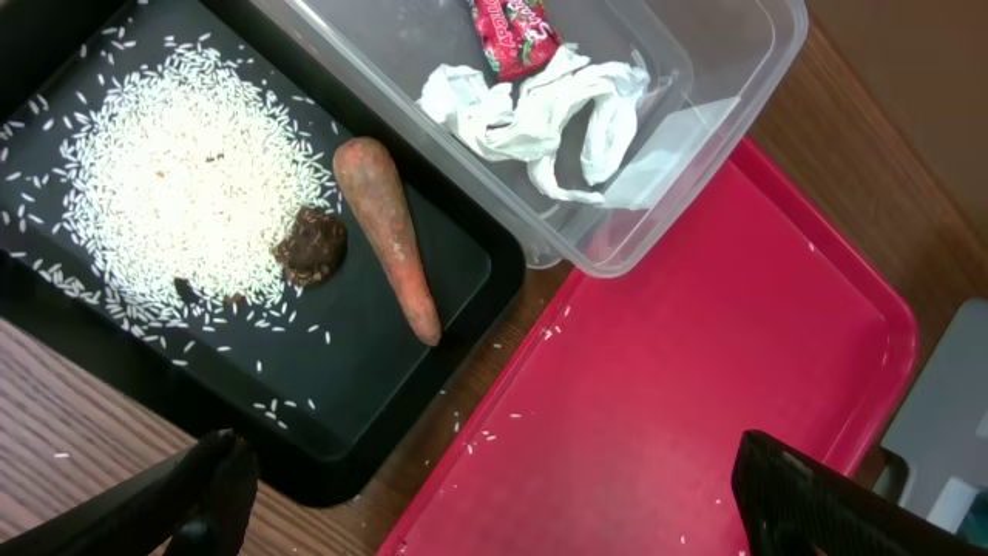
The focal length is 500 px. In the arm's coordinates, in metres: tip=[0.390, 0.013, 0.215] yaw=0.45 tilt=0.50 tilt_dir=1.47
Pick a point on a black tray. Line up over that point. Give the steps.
Black tray: at (446, 325)
Where the gripper would land: (394, 321)
Error right in the image ~ 0.033 m
Error up in the image ~ -0.004 m
Image right, in the arm's axes = (cos(yaw), sin(yaw)) = (cos(0.45), sin(0.45)) = (0.900, 0.435)
Image up, in the arm's axes = (-sin(yaw), cos(yaw)) = (-0.435, 0.900)
Move = error right * image right + error up * image up = 0.033 * (0.900, 0.435) + (-0.004) * (-0.435, 0.900) = (0.031, 0.011) m
Goal = tip + move = (0.390, 0.013) + (0.031, 0.011) = (0.421, 0.024) m
Length of the move = sqrt(0.031**2 + 0.011**2) = 0.033 m
Lined up already (within 0.02 m)? 0.033 >= 0.02, so no
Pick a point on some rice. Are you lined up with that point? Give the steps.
Rice: at (170, 170)
Where the gripper would land: (394, 321)
Error right in the image ~ -0.121 m
Error up in the image ~ 0.086 m
Image right, in the arm's axes = (cos(yaw), sin(yaw)) = (cos(0.45), sin(0.45)) = (0.900, 0.435)
Image up, in the arm's axes = (-sin(yaw), cos(yaw)) = (-0.435, 0.900)
Move = error right * image right + error up * image up = -0.121 * (0.900, 0.435) + 0.086 * (-0.435, 0.900) = (-0.146, 0.025) m
Goal = tip + move = (0.390, 0.013) + (-0.146, 0.025) = (0.244, 0.038) m
Length of the move = sqrt((-0.146)**2 + 0.025**2) = 0.148 m
Lined up (within 0.02 m)? 0.148 >= 0.02, so no
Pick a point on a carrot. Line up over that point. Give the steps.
Carrot: at (389, 232)
Where the gripper would land: (394, 321)
Error right in the image ~ -0.004 m
Error up in the image ~ 0.053 m
Image right, in the arm's axes = (cos(yaw), sin(yaw)) = (cos(0.45), sin(0.45)) = (0.900, 0.435)
Image up, in the arm's axes = (-sin(yaw), cos(yaw)) = (-0.435, 0.900)
Move = error right * image right + error up * image up = -0.004 * (0.900, 0.435) + 0.053 * (-0.435, 0.900) = (-0.027, 0.046) m
Goal = tip + move = (0.390, 0.013) + (-0.027, 0.046) = (0.363, 0.059) m
Length of the move = sqrt((-0.027)**2 + 0.046**2) = 0.053 m
Lined up already (within 0.02 m)? 0.053 >= 0.02, so no
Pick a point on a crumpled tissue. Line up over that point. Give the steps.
Crumpled tissue: at (541, 108)
Where the gripper would land: (394, 321)
Error right in the image ~ 0.085 m
Error up in the image ~ 0.129 m
Image right, in the arm's axes = (cos(yaw), sin(yaw)) = (cos(0.45), sin(0.45)) = (0.900, 0.435)
Image up, in the arm's axes = (-sin(yaw), cos(yaw)) = (-0.435, 0.900)
Move = error right * image right + error up * image up = 0.085 * (0.900, 0.435) + 0.129 * (-0.435, 0.900) = (0.020, 0.153) m
Goal = tip + move = (0.390, 0.013) + (0.020, 0.153) = (0.410, 0.166) m
Length of the move = sqrt(0.020**2 + 0.153**2) = 0.154 m
Lined up already (within 0.02 m)? 0.154 >= 0.02, so no
